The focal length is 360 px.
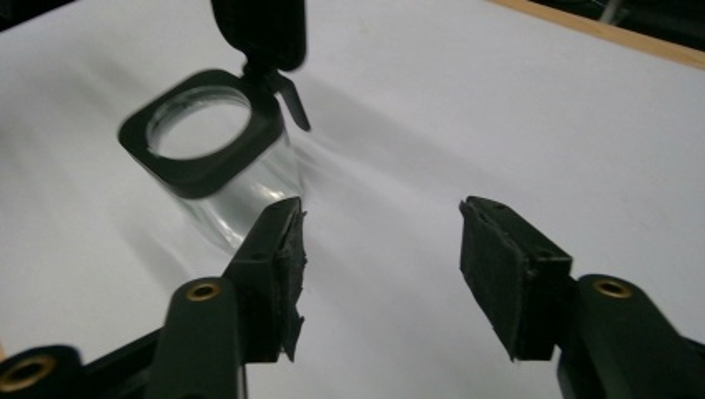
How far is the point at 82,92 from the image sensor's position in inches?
13.77

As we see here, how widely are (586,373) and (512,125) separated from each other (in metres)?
0.255

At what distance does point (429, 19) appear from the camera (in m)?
0.380

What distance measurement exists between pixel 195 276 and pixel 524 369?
197 millimetres

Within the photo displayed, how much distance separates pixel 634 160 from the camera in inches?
10.10

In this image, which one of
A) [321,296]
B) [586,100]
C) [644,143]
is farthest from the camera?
[586,100]

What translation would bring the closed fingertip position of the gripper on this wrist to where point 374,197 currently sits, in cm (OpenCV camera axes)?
(0.7, -0.8, 14.2)

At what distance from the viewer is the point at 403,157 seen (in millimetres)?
273

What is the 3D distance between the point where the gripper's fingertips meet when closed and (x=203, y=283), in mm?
58

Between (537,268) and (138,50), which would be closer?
(537,268)

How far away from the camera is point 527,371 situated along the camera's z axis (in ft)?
0.603

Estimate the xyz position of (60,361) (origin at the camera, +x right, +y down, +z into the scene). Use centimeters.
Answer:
(-4.7, 2.6, 5.7)

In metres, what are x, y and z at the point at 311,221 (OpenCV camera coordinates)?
(-0.027, 0.016, 0.246)

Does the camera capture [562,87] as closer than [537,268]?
No

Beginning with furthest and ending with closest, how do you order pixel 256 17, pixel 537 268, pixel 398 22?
pixel 398 22, pixel 256 17, pixel 537 268

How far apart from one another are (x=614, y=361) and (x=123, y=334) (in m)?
0.240

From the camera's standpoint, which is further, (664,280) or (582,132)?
(582,132)

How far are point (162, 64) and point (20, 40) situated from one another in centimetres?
19.3

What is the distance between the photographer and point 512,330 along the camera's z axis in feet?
0.248

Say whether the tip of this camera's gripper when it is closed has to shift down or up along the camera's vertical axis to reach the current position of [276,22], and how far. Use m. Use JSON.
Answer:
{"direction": "up", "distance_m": 0.097}

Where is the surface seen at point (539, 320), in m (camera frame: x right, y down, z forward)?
(0.038, 0.024, 0.072)

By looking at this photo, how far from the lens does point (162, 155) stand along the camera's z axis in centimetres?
17.2

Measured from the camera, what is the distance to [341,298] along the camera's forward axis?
0.214 metres

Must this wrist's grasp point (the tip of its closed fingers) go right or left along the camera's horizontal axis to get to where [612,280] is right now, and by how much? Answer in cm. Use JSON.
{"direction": "right", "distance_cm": 4.1}

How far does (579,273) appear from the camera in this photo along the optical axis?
0.696 feet

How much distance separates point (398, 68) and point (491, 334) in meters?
0.242

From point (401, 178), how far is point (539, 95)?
14.7 centimetres
